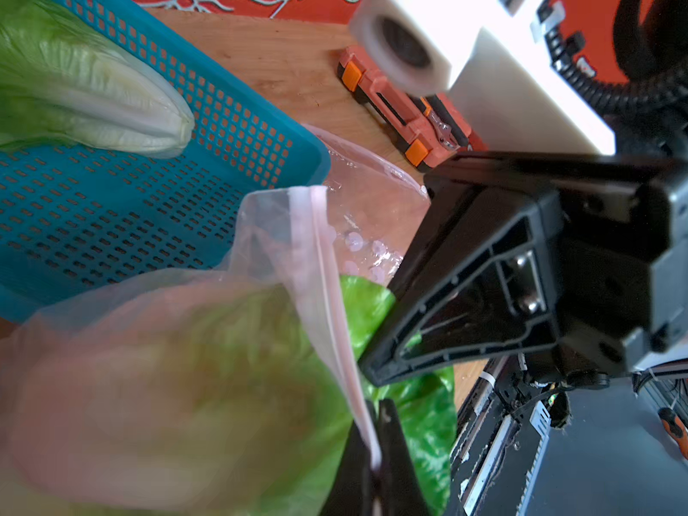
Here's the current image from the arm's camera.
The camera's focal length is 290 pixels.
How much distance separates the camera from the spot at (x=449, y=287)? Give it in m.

around 0.108 m

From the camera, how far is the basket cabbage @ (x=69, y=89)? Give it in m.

around 0.279 m

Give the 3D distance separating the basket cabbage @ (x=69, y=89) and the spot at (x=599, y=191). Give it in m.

around 0.394 m

